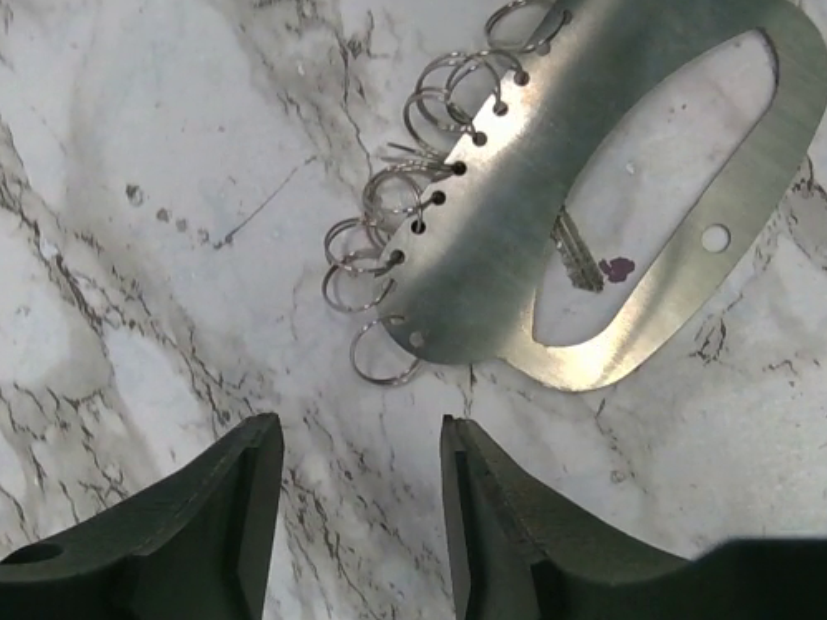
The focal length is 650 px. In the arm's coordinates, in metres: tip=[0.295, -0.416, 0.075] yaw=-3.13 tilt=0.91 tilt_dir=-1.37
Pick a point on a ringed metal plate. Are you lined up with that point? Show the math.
Ringed metal plate: at (501, 229)
Where the gripper would land if lowered vertically: (407, 416)
Offset right in the picture ~ 0.029 m
Offset up in the picture ~ 0.056 m
Picture right, in the arm's axes = (cos(yaw), sin(yaw)) = (cos(-3.13), sin(-3.13)) = (-1.000, -0.012)
Picture up, in the arm's axes = (-sin(yaw), cos(yaw)) = (0.012, -1.000)
Move = offset right * picture right + offset up * picture up = 0.029 * (-1.000, -0.012) + 0.056 * (0.012, -1.000) = (-0.028, -0.056) m
Goal = tip + move = (0.295, -0.416) + (-0.028, -0.056) = (0.267, -0.472) m
Distance to move = sqrt((-0.028)**2 + (-0.056)**2) = 0.063 m
Lined up (within 0.02 m)? 0.063 >= 0.02, so no
